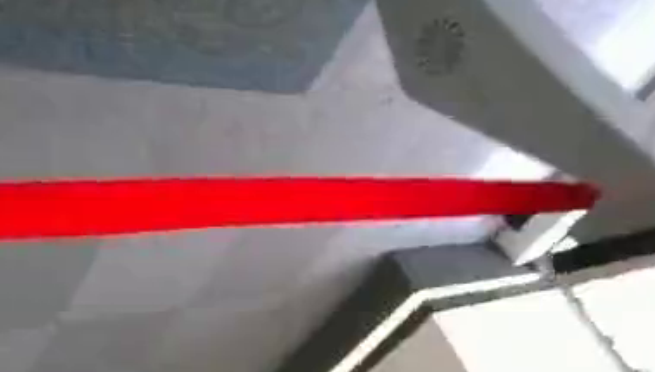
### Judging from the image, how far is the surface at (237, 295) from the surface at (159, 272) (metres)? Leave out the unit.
0.469

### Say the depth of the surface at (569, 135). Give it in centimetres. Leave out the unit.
112.1

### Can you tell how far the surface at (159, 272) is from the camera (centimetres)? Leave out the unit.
230.5

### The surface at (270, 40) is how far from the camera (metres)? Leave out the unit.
1.775

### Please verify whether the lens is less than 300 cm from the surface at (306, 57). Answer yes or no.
Yes.

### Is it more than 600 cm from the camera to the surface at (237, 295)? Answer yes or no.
No.

